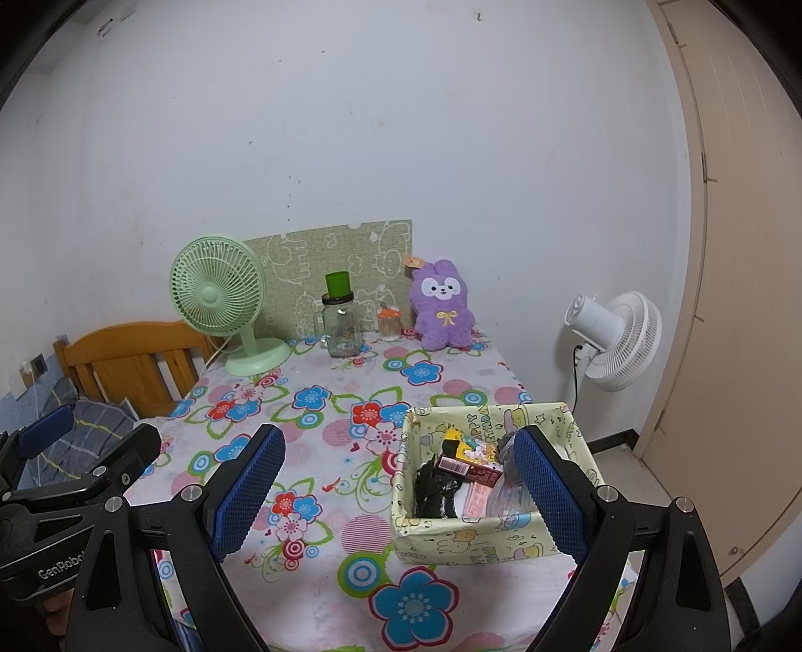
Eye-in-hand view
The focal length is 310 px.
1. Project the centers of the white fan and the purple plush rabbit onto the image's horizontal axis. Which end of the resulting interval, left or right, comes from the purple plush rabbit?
left
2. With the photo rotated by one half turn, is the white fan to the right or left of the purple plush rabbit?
left
